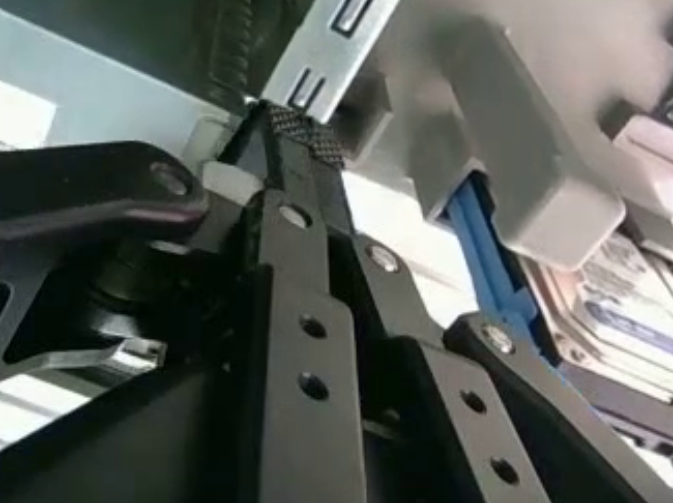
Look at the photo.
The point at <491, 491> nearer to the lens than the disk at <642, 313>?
Yep.
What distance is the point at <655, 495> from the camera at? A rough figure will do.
0.10 m or so.
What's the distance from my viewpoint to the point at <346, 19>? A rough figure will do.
Its depth is about 0.18 m.
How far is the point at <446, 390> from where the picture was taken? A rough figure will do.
About 0.10 m.
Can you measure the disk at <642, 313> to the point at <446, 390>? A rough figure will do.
I get 0.26 m.
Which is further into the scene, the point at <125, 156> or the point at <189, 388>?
The point at <125, 156>, by depth.
